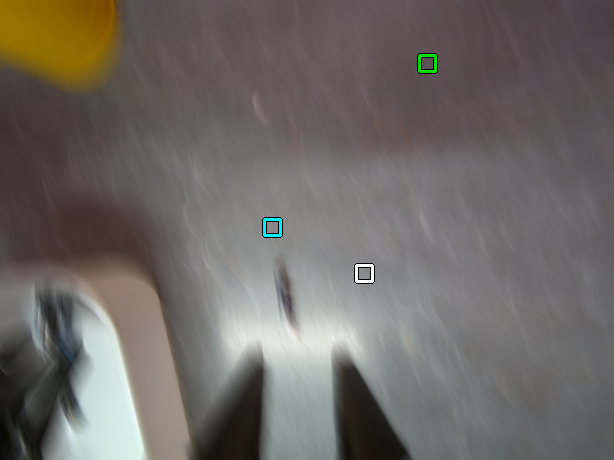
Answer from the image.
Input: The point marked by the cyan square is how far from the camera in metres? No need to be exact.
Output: 0.21
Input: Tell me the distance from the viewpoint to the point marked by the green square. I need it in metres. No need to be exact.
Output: 0.19
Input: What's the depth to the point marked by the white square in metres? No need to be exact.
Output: 0.21
